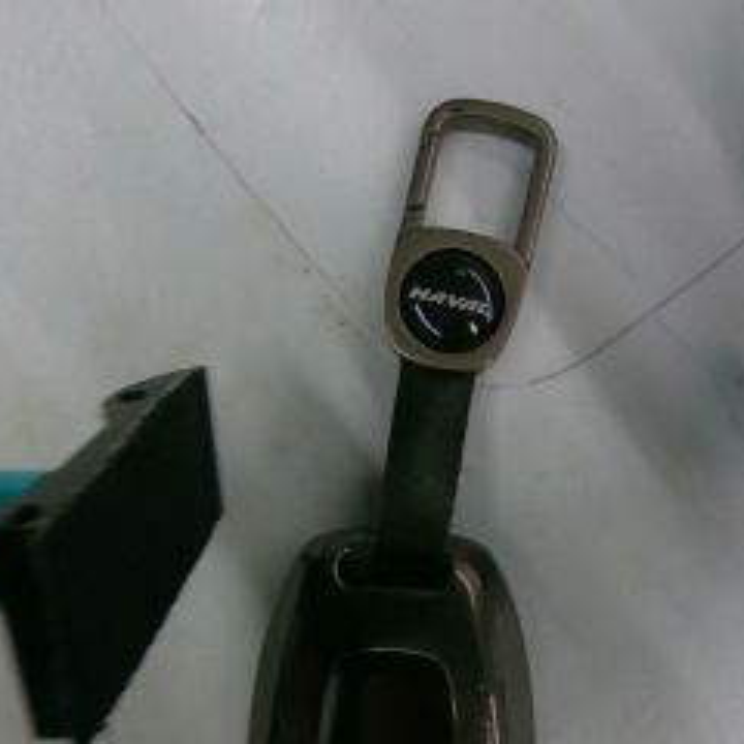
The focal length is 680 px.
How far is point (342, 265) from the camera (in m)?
0.11
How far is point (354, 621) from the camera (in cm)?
9.3
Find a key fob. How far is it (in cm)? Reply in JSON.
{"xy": [395, 652], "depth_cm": 9.2}
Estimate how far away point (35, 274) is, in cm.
11.1
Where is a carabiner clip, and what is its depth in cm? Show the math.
Position in the image: (478, 172)
Opposite edges: (400, 220), (533, 251)
Apparent span = √((533 - 400)² + (251 - 220)²) = 137 px
Real span ≈ 2.1 cm
Depth = focal length · real span / apparent span = 680 · 2.1 / 137 = 10.4 cm
